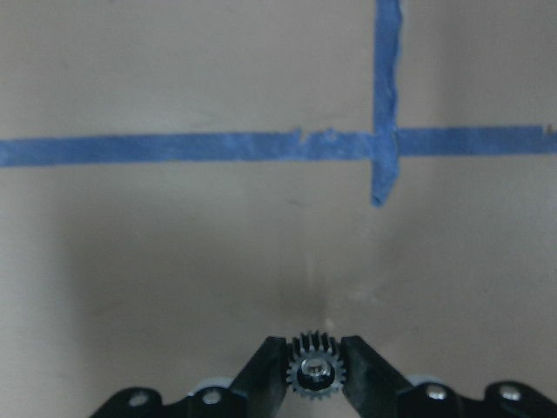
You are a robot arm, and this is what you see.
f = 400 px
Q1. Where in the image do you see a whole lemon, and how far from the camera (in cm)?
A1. This photo doesn't show any whole lemon.

